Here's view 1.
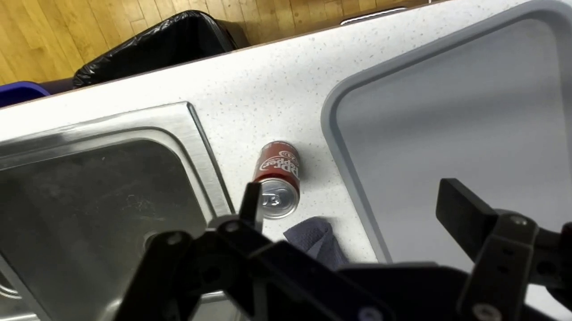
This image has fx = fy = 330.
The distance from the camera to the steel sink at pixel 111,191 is 24.1 in.
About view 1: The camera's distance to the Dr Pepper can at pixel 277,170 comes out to 14.1 in.
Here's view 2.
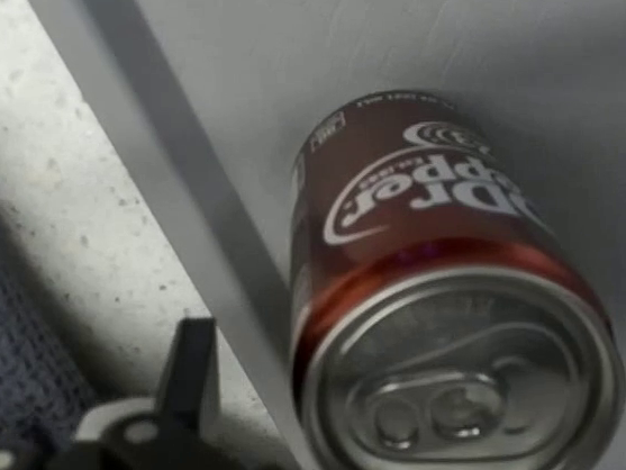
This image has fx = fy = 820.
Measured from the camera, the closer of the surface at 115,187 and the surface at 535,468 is the surface at 535,468.
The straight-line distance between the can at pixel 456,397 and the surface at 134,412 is 2.2 in.
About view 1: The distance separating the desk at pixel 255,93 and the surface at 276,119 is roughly 1.7 in.
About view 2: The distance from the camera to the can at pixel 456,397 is 5.6 in.
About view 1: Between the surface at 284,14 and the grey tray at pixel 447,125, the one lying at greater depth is the surface at 284,14.
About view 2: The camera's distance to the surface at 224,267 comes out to 9.5 in.
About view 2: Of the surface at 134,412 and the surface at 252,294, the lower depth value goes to the surface at 134,412.
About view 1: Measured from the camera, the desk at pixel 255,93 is 16.0 in away.
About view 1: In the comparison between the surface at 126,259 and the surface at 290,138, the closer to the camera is the surface at 290,138.
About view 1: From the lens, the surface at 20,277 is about 24.9 in away.
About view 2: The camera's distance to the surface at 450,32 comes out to 8.6 in.
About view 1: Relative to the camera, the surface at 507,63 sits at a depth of 15.1 in.
